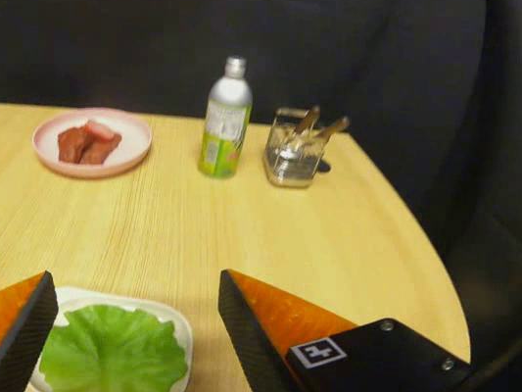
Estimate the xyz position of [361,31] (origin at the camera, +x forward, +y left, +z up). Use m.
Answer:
(0.615, -0.260, 0.388)

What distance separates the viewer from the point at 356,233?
0.422 meters

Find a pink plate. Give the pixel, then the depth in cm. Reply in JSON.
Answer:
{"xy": [127, 159], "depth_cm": 42.4}

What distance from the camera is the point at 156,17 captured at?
20.94 inches

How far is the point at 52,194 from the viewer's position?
34.6 centimetres

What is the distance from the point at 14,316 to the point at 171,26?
65.3 cm

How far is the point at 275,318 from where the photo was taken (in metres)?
0.115

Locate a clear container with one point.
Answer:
[294,159]

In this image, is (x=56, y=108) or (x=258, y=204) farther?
(x=56, y=108)

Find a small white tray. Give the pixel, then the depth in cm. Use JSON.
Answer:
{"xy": [179, 331], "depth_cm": 25.3}

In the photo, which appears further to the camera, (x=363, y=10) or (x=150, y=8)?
(x=363, y=10)

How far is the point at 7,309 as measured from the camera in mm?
87

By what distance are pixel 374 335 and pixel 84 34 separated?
2.465ft

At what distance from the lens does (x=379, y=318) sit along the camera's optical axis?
0.318 m

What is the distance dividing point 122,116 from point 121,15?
0.266 meters

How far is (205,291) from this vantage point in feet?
0.994

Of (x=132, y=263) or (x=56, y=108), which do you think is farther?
(x=56, y=108)

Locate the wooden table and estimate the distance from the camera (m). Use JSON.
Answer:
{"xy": [141, 222], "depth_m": 0.351}

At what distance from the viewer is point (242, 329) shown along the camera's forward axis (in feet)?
0.399

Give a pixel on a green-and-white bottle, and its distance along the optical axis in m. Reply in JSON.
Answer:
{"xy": [225, 119], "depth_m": 0.403}

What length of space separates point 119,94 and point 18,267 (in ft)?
1.776

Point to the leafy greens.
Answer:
(110,367)

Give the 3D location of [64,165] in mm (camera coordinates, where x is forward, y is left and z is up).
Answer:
(365, 257, 42)
